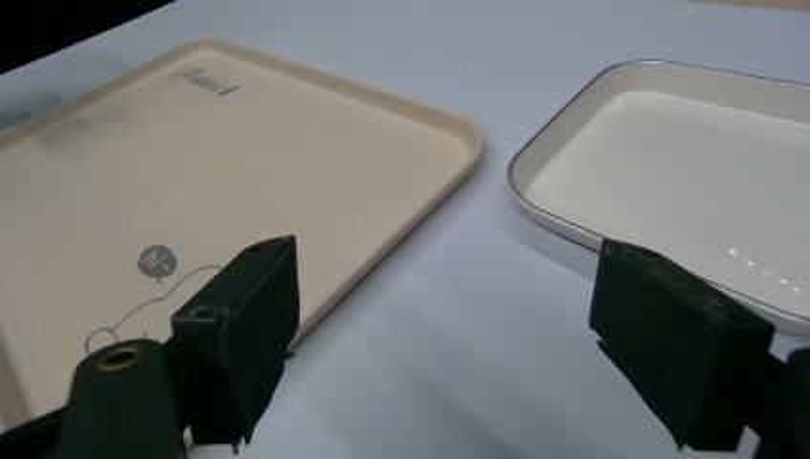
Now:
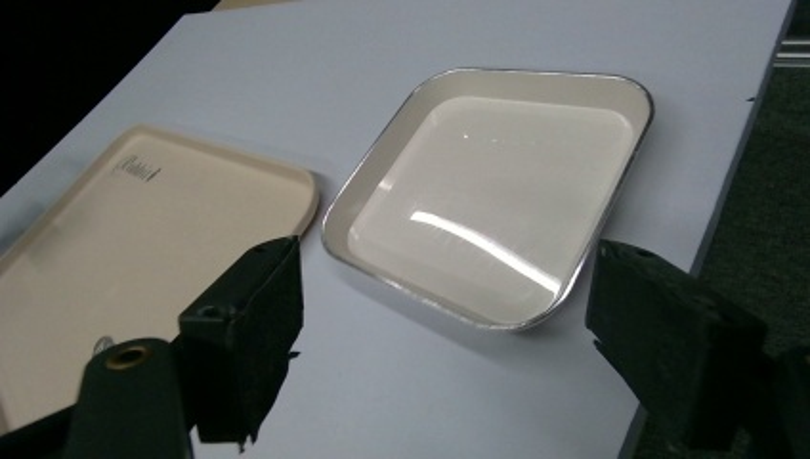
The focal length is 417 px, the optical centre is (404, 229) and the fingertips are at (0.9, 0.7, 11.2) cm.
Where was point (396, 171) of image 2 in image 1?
[577, 144]
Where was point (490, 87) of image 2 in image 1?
[684, 85]
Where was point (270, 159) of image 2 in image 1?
[410, 100]
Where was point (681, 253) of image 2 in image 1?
out of view
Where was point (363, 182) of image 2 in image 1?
[545, 146]
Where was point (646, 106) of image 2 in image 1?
out of view
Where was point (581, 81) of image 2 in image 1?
out of view
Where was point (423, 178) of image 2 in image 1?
[607, 158]
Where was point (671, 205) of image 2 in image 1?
out of view
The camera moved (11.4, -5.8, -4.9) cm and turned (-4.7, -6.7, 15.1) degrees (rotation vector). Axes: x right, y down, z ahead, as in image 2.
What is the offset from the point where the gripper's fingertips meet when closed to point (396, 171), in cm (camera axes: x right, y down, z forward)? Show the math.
In image 1: (577, 144)
Lens distortion: small
Without the rotation = (577, 144) rotated by (4.7, 6.7, -15.1) degrees = (606, 49)
Disparity in x = 606 - 396 = 210 px
Pixels from centre = 606 - 404 = 202 px
Depth = (focal length × move right - pixels from centre × move ahead) / disparity = (417 × 11.4 - 202 × (-4.9)) / 210 = (4753.8 - (-989.8)) / 210 = 5743.6 / 210 = 27.4 cm
Right of the camera = (x - centre x) × depth / focal length = (396 - 404) × 27.4 / 417 = -0.5 cm
Down from the camera = (y - centre y) × depth / focal length = (171 - 229) × 27.4 / 417 = -3.8 cm
From the fingertips = (right, down, depth) - fingertips = (-0.5, -3.8, 27.4) - (0.9, 0.7, 11.2) = (-1.4, -4.5, 16.2) cm
Between the fingers? no
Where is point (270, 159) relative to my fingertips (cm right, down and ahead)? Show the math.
In image 1: (410, 100)
Lens distortion: small
Without the rotation = (410, 100) rotated by (4.7, 6.7, -15.1) degrees = (420, 58)
Disparity in x = 420 - 270 = 150 px
Pixels from centre = 420 - 404 = 16 px
Depth = (focal length × move right - pixels from centre × move ahead) / disparity = (417 × 11.4 - 16 × (-4.9)) / 150 = (4753.8 - (-78.4)) / 150 = 4832.2 / 150 = 32.2 cm
Right of the camera = (x - centre x) × depth / focal length = (270 - 404) × 32.2 / 417 = -10.3 cm
Down from the camera = (y - centre y) × depth / focal length = (159 - 229) × 32.2 / 417 = -5.4 cm
From the fingertips = (right, down, depth) - fingertips = (-10.3, -5.4, 32.2) - (0.9, 0.7, 11.2) = (-11.2, -6.1, 21.0) cm
Between the fingers? no
